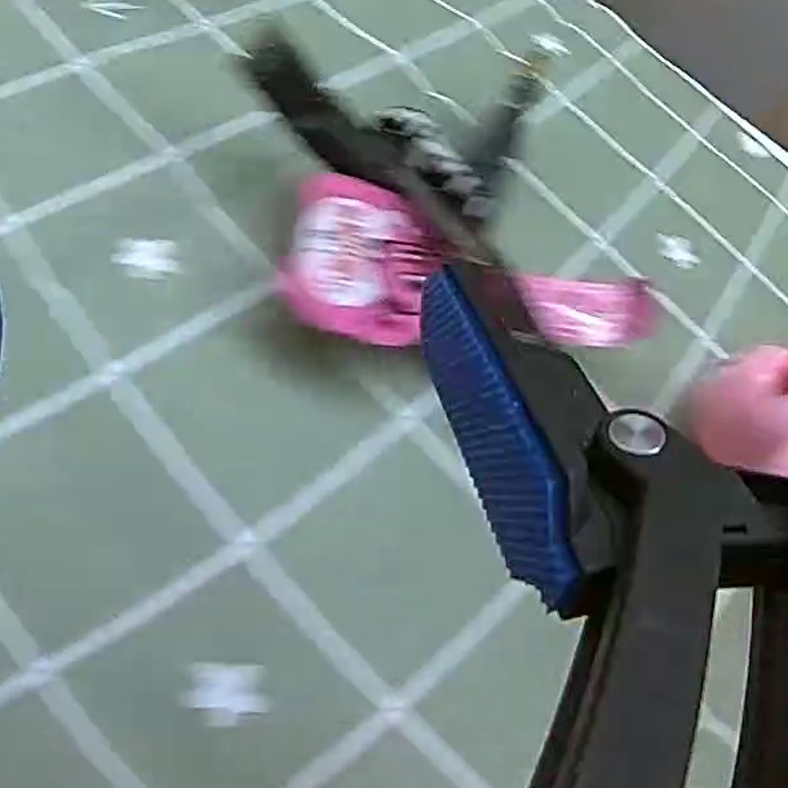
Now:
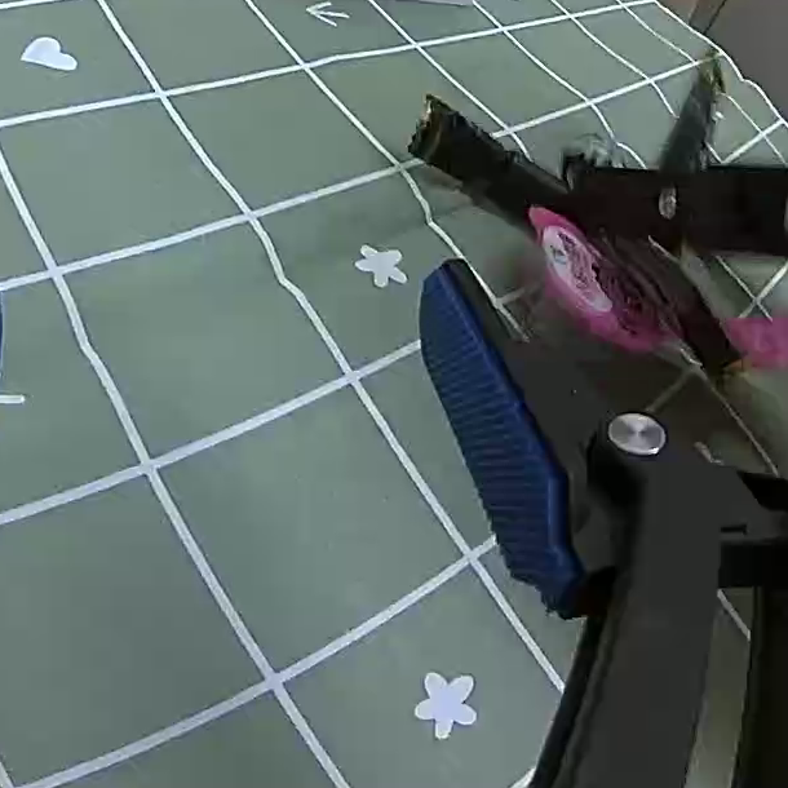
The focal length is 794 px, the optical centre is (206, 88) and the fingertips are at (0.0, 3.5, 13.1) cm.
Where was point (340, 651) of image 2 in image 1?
[111, 640]
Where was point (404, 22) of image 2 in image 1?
[196, 1]
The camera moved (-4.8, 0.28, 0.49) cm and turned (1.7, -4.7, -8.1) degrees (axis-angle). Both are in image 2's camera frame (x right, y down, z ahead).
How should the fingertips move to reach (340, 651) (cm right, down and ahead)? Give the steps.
Match in image 1: (111, 640)
Lens distortion: too large to triangulate
Estimated depth ≈ 11.7 cm
Right of the camera ≈ 2.5 cm
Down from the camera ≈ 10.3 cm
Offset = (right, down, depth) − fingertips = (2.5, 10.3, 11.7) − (0.0, 3.5, 13.1) = (2.5, 6.8, -1.4) cm
Between the fingers? no
